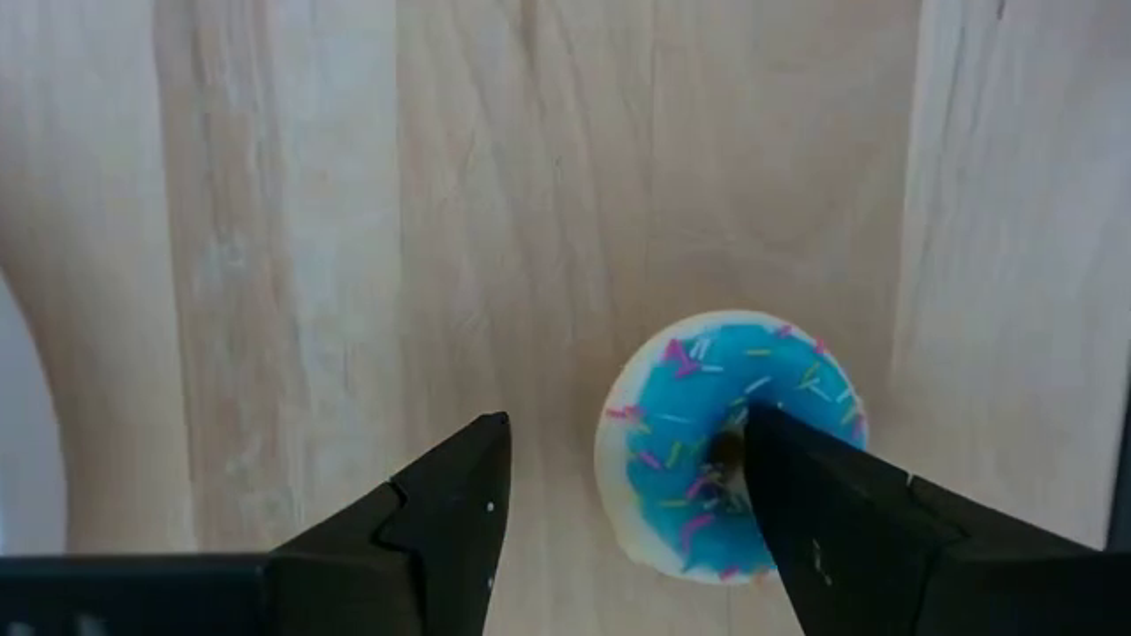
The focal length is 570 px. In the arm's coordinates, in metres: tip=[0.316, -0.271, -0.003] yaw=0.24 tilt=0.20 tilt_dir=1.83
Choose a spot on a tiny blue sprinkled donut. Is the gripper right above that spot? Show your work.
Tiny blue sprinkled donut: at (728, 447)
Spot straight below the gripper: (623, 423)
Gap right in the image ≈ 0.020 m
Gap up in the image ≈ -0.004 m
Image right, in the arm's axes = (cos(yaw), sin(yaw)) = (cos(0.24), sin(0.24)) = (0.971, 0.238)
Image up, in the arm's axes = (-sin(yaw), cos(yaw)) = (-0.238, 0.971)
Move = gap right · image right + gap up · image up = 0.020 · (0.971, 0.238) + (-0.004) · (-0.238, 0.971) = (0.020, 0.001) m
Target = tip + move = (0.316, -0.271) + (0.020, 0.001) = (0.336, -0.270) m
Distance to move = √(0.020² + 0.001²) = 0.02002 m
Lined up (within 0.02 m)? 0.02002 ≥ 0.02, so no
